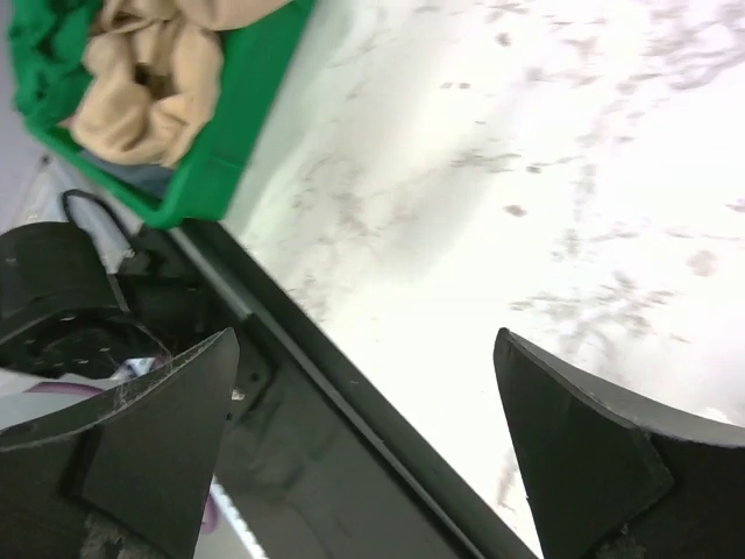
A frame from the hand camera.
Question: right of the claw: the green cloth near (x=48, y=34)?
Answer: no

Question: After going 45 centimeters forward, am I still short of the green cloth near (x=48, y=34)?
Answer: no

